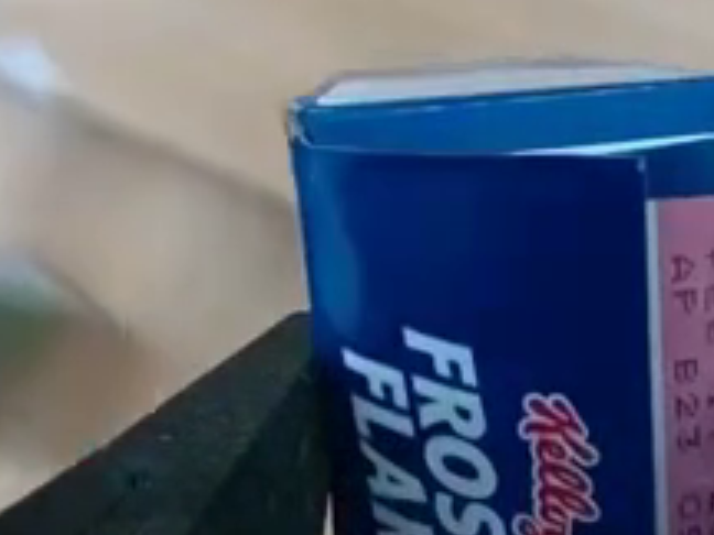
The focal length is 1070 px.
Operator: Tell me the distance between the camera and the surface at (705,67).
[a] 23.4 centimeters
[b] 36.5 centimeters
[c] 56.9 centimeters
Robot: [b]
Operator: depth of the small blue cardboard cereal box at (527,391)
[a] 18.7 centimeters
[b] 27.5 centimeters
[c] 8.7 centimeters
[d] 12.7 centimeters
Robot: [c]
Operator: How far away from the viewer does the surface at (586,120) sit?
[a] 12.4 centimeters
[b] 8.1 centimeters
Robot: [b]
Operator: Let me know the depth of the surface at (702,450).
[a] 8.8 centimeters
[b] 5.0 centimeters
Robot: [a]
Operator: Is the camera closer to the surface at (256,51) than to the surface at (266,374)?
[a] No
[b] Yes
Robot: [a]
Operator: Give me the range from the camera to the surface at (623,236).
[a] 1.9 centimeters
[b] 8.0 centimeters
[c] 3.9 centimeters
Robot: [b]
